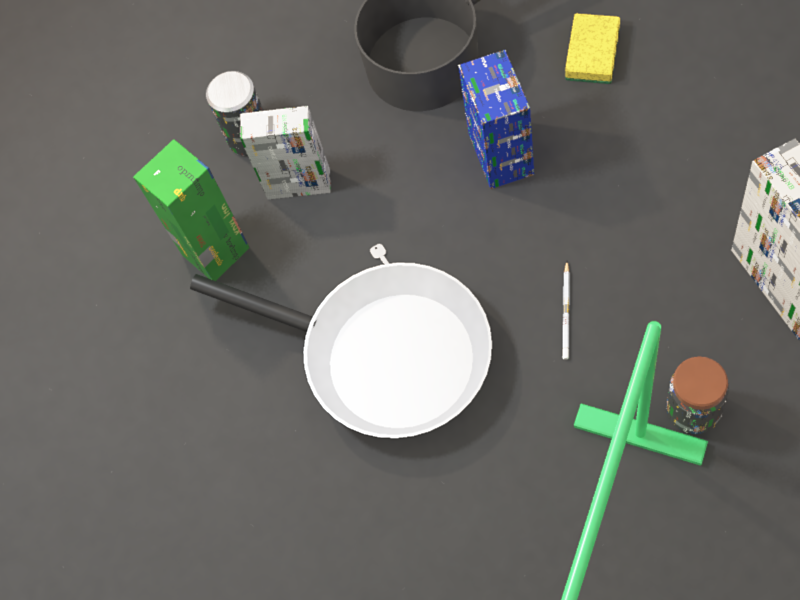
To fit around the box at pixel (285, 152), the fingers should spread 0.1 metres.
